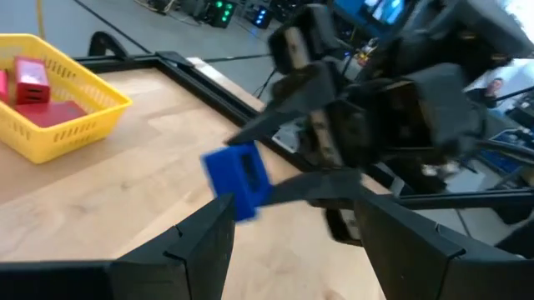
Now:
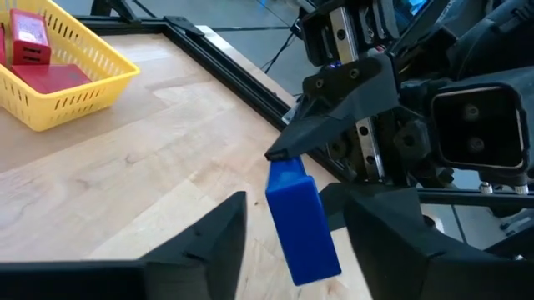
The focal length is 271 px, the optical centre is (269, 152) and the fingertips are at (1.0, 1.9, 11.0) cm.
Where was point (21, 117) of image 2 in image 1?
[22, 151]
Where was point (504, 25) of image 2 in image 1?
[438, 33]
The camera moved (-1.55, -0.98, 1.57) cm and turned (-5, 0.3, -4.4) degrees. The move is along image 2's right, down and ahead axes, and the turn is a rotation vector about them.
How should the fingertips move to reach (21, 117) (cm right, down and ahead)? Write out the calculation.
In image 1: (22, 151)
Lens distortion: small
Without the rotation = (22, 151) rotated by (5, -0.3, 4.4) degrees = (19, 108)
Parallax in y = 108 − 117 = -9 px, too small to triangulate
Estimated depth ≈ 23.5 cm
Right of the camera ≈ -21.8 cm
Down from the camera ≈ -3.1 cm
Offset = (right, down, depth) − fingertips = (-21.8, -3.1, 23.5) − (1.0, 1.9, 11.0) = (-22.8, -5.0, 12.5) cm
If I closed now, would that point be between the fingertips? no
